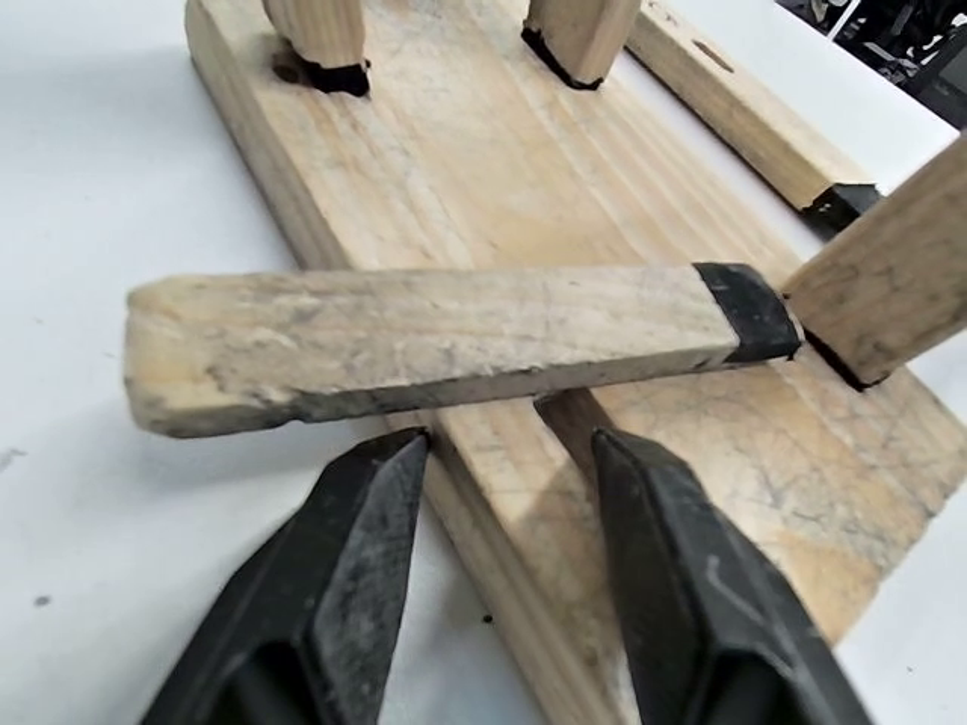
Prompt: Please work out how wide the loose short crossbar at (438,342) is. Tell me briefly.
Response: It measures about 2.9 centimetres.

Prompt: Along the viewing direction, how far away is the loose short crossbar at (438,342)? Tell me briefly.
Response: About 9.3 centimetres from the camera.

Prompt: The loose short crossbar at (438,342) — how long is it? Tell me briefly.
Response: I'd put the loose short crossbar at (438,342) at 15.0 centimetres.

